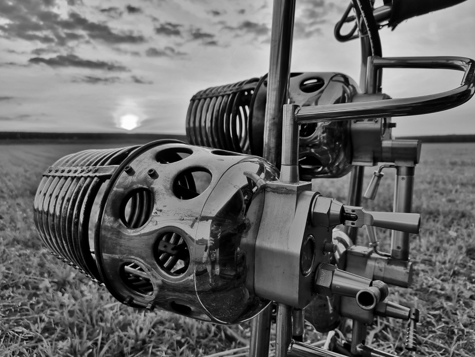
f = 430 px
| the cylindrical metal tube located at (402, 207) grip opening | 40 mm |
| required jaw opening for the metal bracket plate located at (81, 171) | 17 mm |
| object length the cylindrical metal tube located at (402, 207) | 206 mm |
